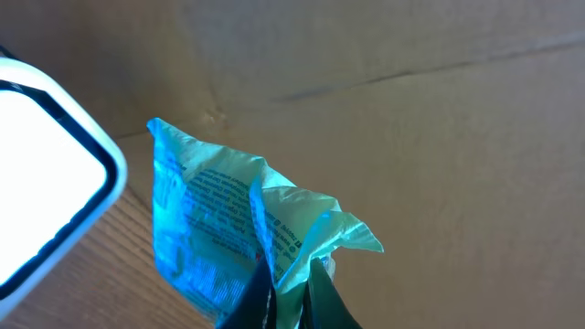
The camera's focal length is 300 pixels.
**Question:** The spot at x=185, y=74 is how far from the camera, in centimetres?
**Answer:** 21 cm

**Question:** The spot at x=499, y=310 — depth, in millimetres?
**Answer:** 348 mm

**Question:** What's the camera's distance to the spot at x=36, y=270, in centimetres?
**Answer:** 14 cm

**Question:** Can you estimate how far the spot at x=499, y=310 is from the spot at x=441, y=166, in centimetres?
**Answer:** 25 cm

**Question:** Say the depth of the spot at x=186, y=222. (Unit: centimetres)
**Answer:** 11 cm

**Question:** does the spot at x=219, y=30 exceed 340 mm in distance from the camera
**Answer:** No

